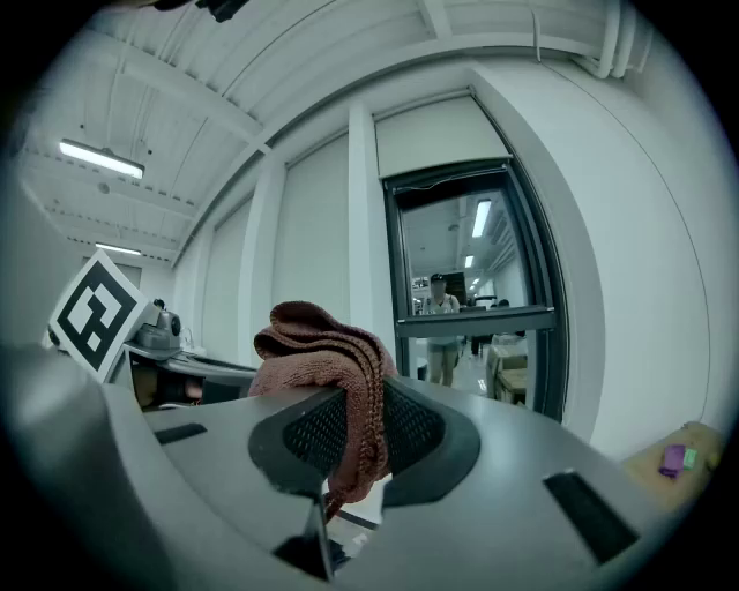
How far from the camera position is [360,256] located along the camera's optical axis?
0.649m

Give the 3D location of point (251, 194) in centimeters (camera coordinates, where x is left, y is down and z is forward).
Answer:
(140.6, -117.4, 168.9)

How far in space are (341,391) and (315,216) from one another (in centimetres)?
120.0

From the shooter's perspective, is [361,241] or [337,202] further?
[337,202]

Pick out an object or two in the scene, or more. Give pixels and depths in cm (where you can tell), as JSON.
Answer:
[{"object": "window", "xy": [467, 253]}, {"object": "cloth", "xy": [319, 339], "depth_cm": 10.7}]

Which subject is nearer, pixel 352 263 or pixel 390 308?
pixel 352 263

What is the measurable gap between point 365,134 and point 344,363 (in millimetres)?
1173

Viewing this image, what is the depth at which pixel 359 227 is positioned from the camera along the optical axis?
669 millimetres

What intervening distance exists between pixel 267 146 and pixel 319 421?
2.093m

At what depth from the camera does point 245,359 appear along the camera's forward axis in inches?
39.34

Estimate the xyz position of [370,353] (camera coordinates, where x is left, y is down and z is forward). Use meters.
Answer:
(-0.001, 0.037, 0.102)

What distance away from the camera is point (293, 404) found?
6.6cm

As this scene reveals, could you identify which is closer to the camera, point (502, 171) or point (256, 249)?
point (502, 171)

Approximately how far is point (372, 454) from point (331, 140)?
5.872ft

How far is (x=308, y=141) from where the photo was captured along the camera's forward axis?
3.920 ft

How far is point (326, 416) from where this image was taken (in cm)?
7.5

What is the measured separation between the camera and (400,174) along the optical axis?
34.81 inches

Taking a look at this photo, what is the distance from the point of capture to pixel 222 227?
80.29 inches
